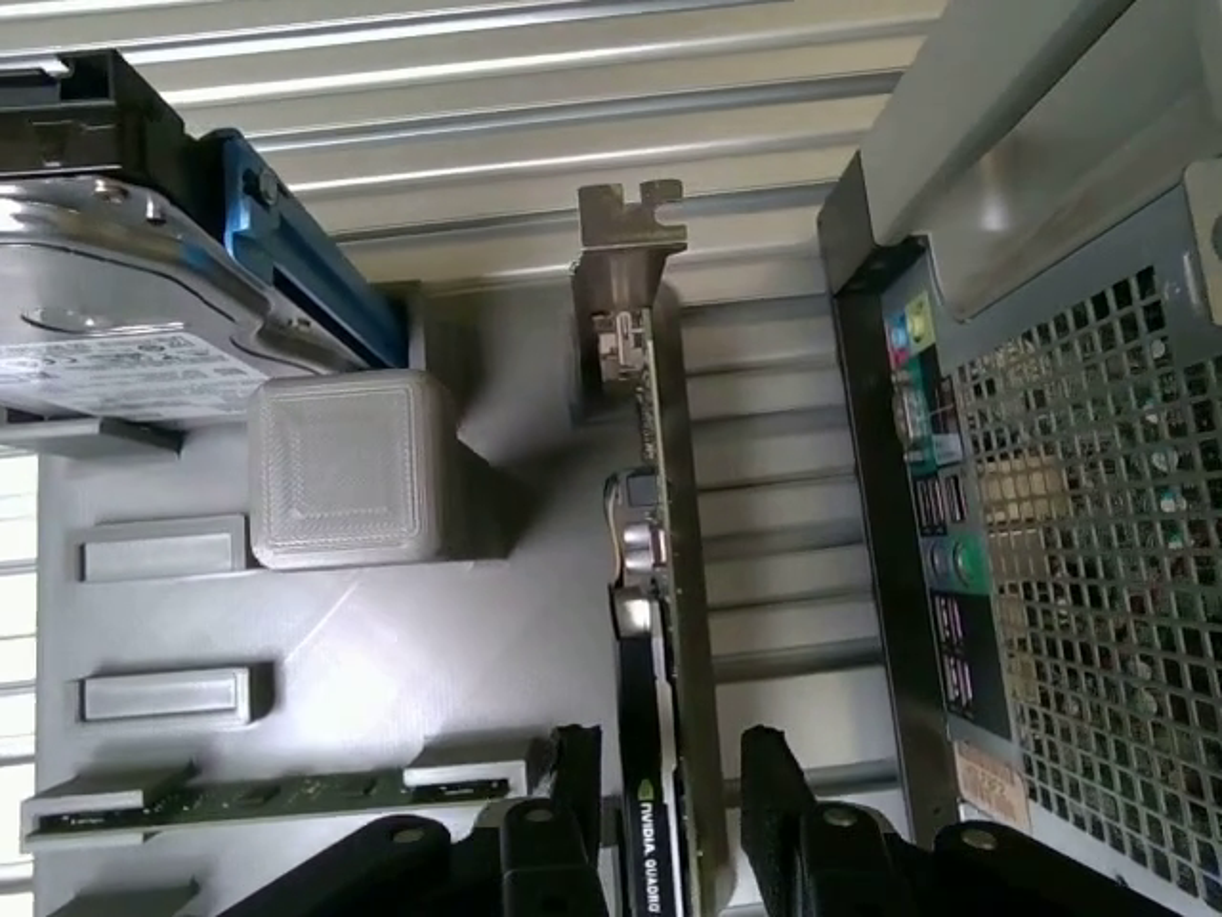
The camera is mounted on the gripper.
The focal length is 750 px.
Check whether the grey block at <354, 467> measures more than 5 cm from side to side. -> No
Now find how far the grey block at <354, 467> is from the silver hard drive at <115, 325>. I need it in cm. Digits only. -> 7.9
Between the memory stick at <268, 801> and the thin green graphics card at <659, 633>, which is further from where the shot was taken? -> memory stick
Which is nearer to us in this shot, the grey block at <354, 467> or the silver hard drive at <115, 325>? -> grey block
